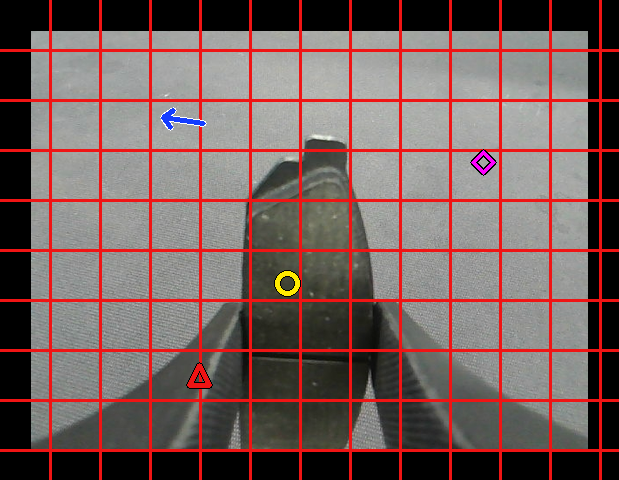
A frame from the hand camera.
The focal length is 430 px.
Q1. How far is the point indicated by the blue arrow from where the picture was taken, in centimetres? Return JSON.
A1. {"value_cm": 48.4}

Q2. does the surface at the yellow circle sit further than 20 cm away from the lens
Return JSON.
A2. {"value": false}

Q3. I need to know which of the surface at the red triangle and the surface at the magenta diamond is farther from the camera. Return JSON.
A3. {"value": "surface at the magenta diamond"}

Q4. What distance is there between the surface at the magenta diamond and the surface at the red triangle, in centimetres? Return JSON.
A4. {"value_cm": 41.9}

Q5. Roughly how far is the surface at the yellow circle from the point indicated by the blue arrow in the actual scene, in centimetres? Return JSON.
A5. {"value_cm": 43.0}

